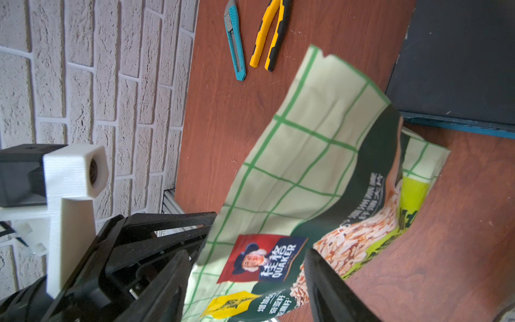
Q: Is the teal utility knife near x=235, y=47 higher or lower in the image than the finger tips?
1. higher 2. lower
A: 1.
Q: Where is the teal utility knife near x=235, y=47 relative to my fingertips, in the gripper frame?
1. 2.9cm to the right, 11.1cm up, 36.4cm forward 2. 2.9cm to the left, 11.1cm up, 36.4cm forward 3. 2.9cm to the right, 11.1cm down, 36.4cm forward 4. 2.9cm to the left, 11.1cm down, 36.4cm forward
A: 2.
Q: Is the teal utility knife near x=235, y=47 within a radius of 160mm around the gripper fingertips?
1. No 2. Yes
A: 1.
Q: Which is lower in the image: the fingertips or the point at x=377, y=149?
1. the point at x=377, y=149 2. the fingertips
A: 2.
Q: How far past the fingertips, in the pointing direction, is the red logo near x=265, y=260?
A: 1.0cm
